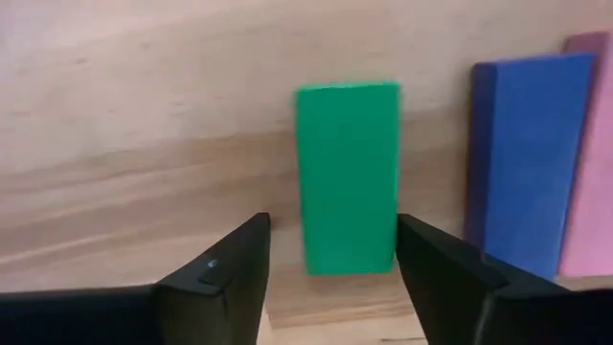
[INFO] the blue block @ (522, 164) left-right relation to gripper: right
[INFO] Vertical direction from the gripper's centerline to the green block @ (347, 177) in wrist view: up
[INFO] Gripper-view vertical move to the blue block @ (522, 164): up
